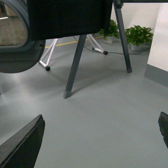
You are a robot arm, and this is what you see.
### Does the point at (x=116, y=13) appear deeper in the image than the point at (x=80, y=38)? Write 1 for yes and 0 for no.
1

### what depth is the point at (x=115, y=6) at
around 101.7 cm

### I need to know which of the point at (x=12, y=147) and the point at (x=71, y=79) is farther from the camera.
the point at (x=71, y=79)

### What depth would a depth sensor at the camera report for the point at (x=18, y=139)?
around 7.4 cm

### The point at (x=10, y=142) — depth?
around 7.4 cm

